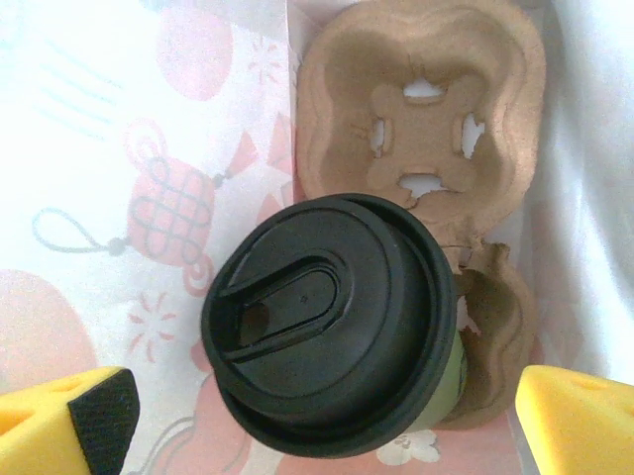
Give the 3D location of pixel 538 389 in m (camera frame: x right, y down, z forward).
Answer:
(0.048, 0.032, 0.083)

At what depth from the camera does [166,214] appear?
136 mm

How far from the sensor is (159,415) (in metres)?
0.128

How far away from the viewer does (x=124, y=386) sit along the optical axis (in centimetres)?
8.8

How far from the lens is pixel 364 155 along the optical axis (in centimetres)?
21.5

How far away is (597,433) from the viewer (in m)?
0.067

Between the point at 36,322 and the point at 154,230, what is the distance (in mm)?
45

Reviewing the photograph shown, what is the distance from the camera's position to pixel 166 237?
136mm

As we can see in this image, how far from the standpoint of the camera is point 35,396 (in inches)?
2.93

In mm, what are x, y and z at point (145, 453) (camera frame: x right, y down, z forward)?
(-54, 67, 121)

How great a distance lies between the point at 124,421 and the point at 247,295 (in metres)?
0.060

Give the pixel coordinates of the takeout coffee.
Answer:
(332, 322)

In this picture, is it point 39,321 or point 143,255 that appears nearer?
point 39,321

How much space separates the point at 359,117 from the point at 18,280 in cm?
16.8

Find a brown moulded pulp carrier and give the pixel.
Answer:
[426, 109]

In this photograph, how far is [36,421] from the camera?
0.065 m
